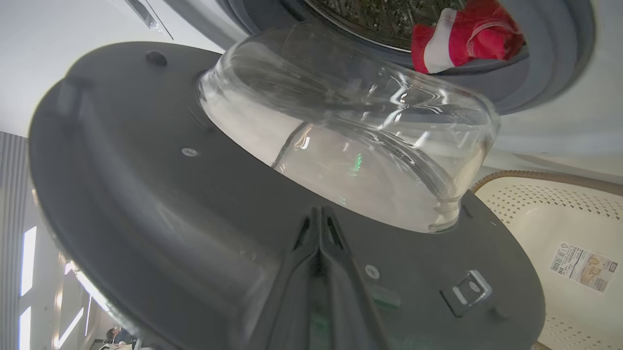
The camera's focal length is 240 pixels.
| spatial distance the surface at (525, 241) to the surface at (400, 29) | 46.2 cm |
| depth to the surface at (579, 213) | 39.4 cm |
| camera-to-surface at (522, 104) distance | 25.1 cm |
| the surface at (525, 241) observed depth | 45.4 cm |
